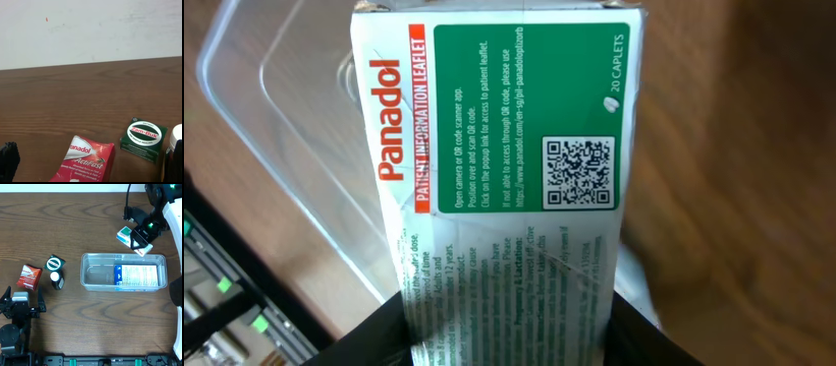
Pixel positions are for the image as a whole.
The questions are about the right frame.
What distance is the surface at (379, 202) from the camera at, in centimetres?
31.6 centimetres, roughly.
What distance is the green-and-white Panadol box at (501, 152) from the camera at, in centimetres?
6.4 centimetres, roughly.
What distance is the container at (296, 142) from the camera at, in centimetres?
32.6 centimetres, roughly.
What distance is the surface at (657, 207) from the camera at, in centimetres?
24.0 centimetres, roughly.
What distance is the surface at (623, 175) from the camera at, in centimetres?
6.5 centimetres, roughly.
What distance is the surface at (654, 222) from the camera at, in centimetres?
24.3 centimetres, roughly.
